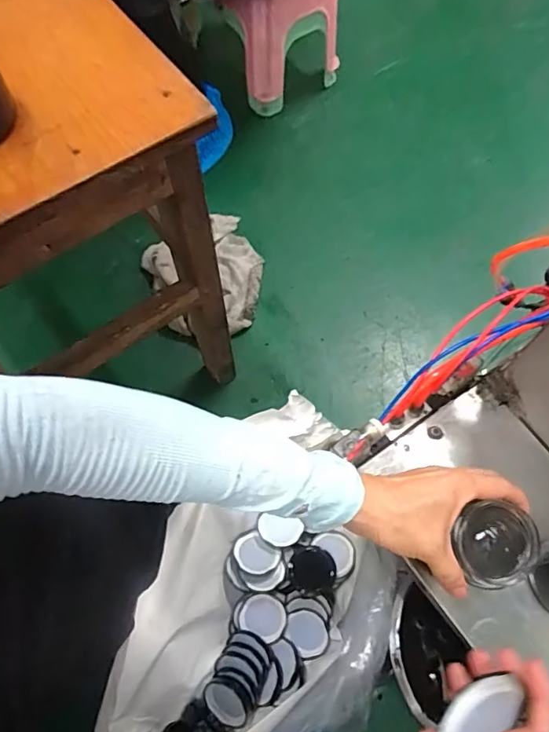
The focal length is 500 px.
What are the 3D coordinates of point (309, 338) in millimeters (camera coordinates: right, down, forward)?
(60, -38, 853)

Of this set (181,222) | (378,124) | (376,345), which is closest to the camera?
(181,222)

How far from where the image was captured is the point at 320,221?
975mm

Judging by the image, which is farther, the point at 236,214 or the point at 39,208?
the point at 236,214

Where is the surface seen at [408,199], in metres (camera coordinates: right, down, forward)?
(0.252, -0.301, 0.996)

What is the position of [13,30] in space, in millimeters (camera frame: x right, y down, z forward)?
(-203, -255, 441)

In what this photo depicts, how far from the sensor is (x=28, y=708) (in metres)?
0.39

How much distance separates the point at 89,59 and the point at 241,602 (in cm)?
58.2

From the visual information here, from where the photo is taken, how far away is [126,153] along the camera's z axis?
38.4 centimetres

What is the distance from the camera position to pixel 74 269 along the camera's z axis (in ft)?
2.95

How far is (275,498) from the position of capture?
307mm

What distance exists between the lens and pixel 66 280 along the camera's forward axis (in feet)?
2.93

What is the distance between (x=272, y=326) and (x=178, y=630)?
19.44 inches

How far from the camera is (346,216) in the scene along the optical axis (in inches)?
38.61

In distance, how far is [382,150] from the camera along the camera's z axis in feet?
3.42

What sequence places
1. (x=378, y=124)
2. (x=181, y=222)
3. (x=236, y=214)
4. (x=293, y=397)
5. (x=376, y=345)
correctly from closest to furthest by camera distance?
(x=181, y=222) → (x=293, y=397) → (x=376, y=345) → (x=236, y=214) → (x=378, y=124)

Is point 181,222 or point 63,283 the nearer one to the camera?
point 181,222

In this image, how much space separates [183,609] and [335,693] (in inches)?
8.07

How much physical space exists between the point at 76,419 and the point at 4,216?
0.18 m

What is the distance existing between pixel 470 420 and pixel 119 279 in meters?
0.64

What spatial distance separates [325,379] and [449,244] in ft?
1.17

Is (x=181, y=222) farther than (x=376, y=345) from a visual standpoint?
No

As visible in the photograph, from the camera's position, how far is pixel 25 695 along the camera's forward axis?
0.39 meters
